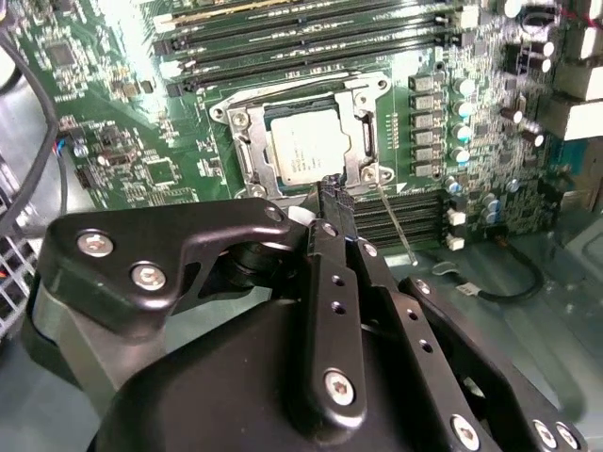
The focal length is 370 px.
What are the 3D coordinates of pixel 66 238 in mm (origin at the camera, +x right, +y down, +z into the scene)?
(-44, 3, 69)

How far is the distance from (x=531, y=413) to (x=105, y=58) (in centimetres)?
23.4

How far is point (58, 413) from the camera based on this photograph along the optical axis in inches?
8.00

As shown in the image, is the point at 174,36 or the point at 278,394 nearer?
the point at 278,394

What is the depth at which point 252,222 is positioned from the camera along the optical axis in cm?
10.6

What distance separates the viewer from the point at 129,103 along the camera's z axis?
0.210 m

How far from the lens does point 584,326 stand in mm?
193

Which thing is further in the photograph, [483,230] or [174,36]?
[483,230]

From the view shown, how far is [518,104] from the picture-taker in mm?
213

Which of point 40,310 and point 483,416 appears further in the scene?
point 483,416

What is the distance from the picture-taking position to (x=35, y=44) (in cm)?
19.4

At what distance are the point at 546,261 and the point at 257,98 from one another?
200mm

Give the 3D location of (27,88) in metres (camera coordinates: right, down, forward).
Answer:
(-0.159, -0.079, 0.216)

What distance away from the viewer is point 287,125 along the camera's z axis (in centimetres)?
21.1

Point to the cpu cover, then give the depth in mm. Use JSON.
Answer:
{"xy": [248, 154], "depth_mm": 221}

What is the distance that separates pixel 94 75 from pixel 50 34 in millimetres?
27

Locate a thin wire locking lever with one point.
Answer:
(397, 224)

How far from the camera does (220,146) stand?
0.737ft

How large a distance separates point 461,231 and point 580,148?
0.082 meters
